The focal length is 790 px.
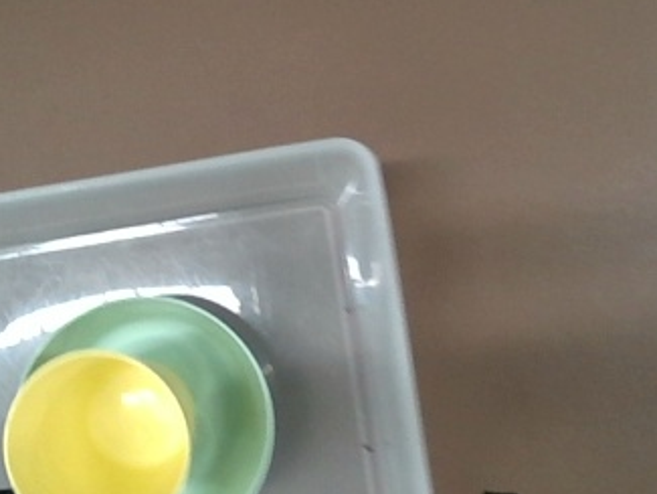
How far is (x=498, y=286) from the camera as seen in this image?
41.4 cm

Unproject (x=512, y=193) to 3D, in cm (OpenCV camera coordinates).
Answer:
(9.6, -2.8, 41.7)

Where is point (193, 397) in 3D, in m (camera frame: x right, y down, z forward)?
(-0.061, 0.067, 0.347)

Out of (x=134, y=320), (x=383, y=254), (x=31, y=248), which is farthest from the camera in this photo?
(x=31, y=248)

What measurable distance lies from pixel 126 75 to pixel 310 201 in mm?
118

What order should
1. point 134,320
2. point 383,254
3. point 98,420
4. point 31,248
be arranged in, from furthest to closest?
point 31,248 → point 134,320 → point 98,420 → point 383,254

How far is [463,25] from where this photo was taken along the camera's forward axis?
421mm

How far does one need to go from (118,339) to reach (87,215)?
0.201 ft

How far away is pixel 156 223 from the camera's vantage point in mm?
405

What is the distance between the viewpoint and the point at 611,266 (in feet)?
1.369

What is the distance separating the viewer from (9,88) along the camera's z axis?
1.336 ft

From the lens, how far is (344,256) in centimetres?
41.0

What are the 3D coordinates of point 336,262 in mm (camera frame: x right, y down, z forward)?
(4, 8, 410)

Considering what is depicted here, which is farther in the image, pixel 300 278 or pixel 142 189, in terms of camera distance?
pixel 300 278

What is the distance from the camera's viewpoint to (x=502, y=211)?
41.6 cm

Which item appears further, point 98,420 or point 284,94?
point 284,94

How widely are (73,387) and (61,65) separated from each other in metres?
0.179

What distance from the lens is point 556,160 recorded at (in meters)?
0.419

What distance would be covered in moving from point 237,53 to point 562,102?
6.89 inches

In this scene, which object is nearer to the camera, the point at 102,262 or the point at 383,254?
the point at 383,254

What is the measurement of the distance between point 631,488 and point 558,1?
26.0 centimetres

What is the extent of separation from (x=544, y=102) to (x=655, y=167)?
0.068 m

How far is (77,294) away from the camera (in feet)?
1.320
